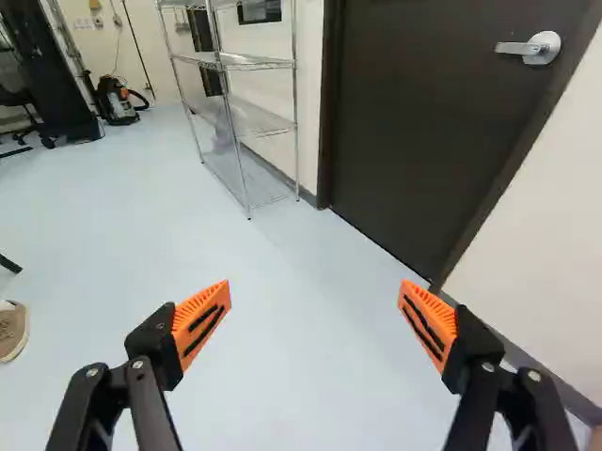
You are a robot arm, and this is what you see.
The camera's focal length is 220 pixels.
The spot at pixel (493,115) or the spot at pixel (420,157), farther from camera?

The spot at pixel (420,157) is the farther one.

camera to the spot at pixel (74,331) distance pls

94.0 cm, roughly.

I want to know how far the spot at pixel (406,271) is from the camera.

Close to 116.8 cm.

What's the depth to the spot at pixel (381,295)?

I'd say 105.3 cm.

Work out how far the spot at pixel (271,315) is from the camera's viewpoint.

I'd estimate 98.1 cm.

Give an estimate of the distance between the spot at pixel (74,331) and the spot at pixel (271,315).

It's about 84.9 cm.

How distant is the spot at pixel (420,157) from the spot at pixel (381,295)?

roughly 63.3 cm

